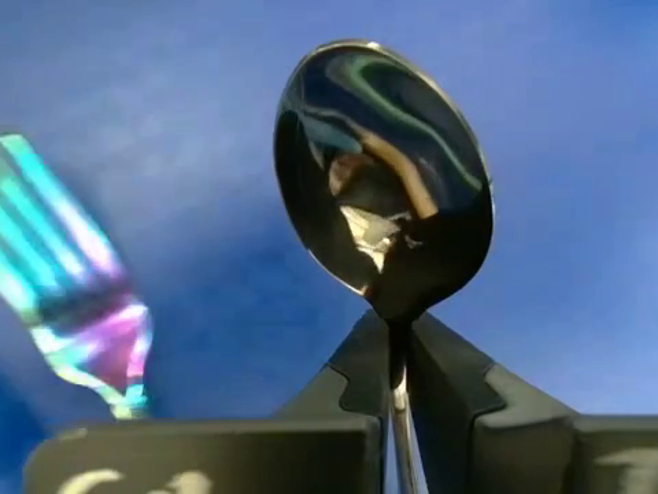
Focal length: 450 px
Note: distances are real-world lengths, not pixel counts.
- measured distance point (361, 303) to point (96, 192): 8.5 cm
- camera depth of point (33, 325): 12.3 cm
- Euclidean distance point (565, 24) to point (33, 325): 20.3 cm
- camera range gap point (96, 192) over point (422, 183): 4.1 cm
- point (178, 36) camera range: 13.0 cm
